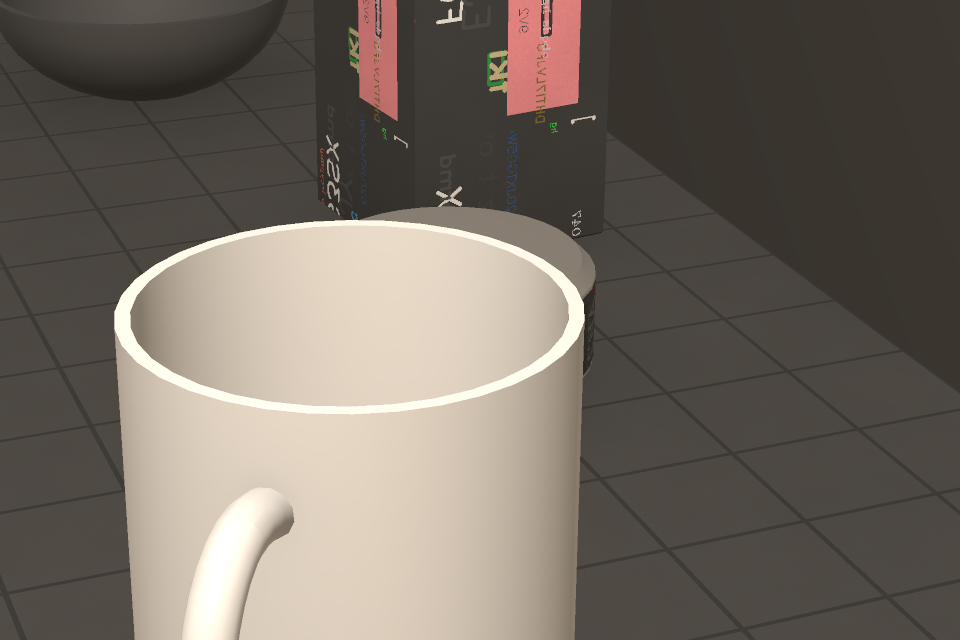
The spot at (112,119) is how far from the camera in centimetres?
~85.3 cm

i need the depth for the bowl seen at (139,48)
(in centimetres)
~83.1 cm

Looking at this photo, what's the depth of the spot at (547,281) in centimetres?
~44.7 cm

